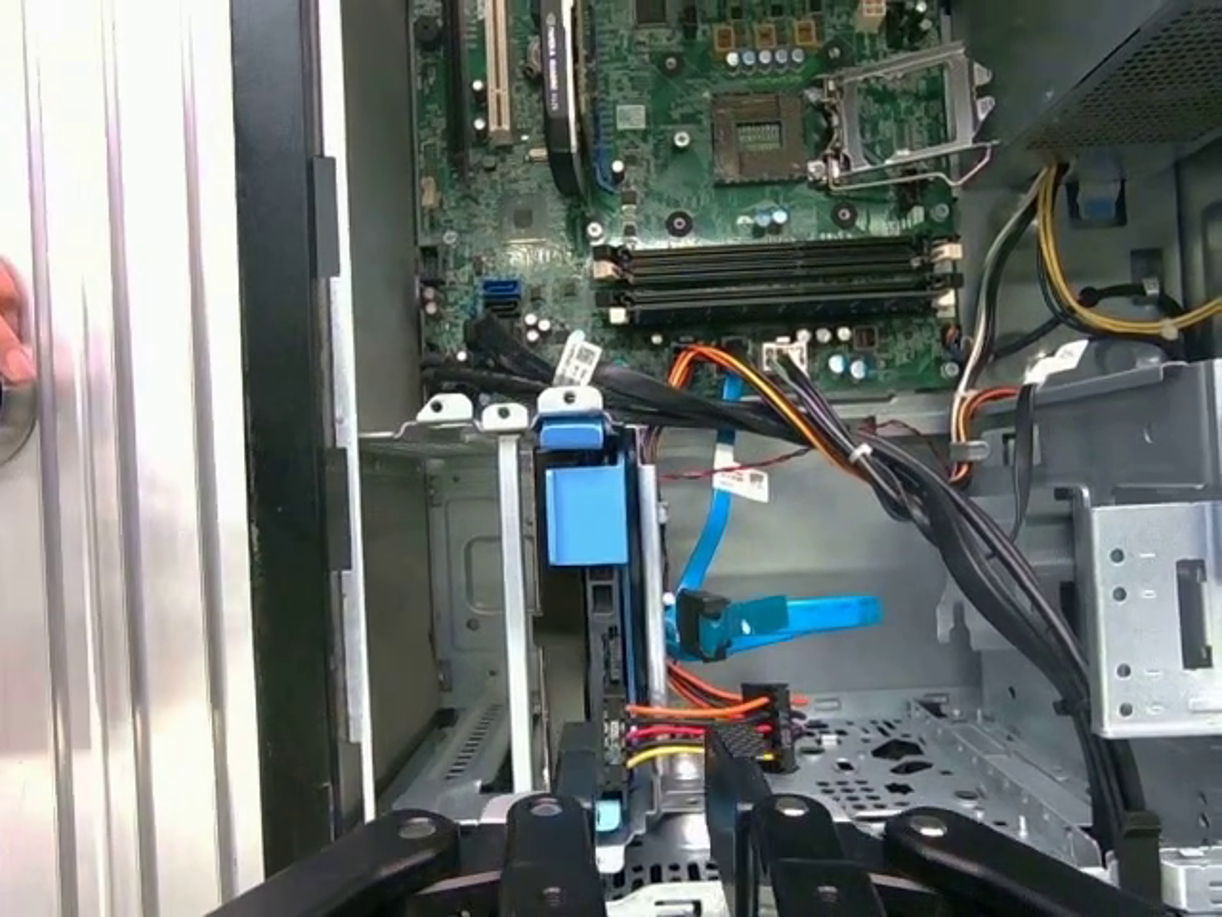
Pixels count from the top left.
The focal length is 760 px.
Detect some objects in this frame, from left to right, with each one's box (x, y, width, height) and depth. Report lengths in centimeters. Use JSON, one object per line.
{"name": "green motherboard", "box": [414, 0, 543, 395], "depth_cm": 34.9}
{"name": "black cable bundle", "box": [428, 319, 716, 531], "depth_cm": 24.5}
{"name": "yellow cable", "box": [1037, 166, 185, 170], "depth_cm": 32.5}

